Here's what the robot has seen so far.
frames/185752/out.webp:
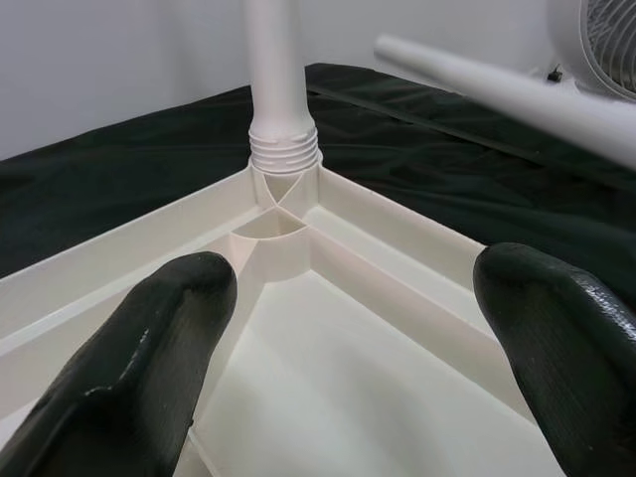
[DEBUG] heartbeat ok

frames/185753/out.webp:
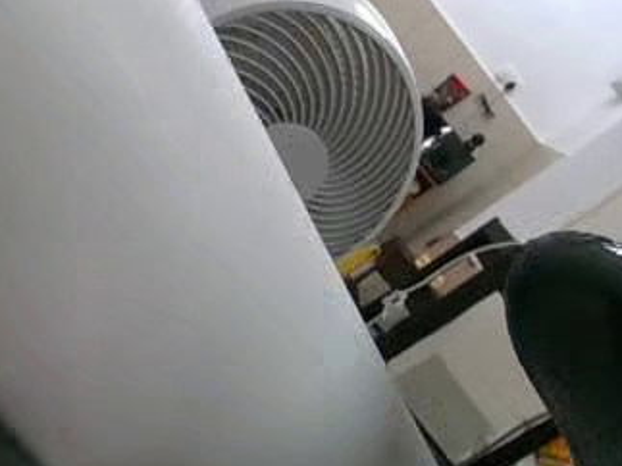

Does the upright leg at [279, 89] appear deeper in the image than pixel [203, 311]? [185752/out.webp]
Yes.

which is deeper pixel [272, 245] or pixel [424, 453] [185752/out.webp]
Pixel [272, 245] sits farther back.

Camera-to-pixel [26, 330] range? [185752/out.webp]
That's 20.3 centimeters.

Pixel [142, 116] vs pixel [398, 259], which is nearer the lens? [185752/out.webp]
pixel [398, 259]

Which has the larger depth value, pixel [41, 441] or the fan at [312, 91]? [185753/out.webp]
The fan at [312, 91] sits farther back.

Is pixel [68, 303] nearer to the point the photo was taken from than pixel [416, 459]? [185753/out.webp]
Yes.

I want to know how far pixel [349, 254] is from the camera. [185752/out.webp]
About 21.7 centimeters.

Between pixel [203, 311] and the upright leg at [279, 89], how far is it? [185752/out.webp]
20.6 centimeters or so.

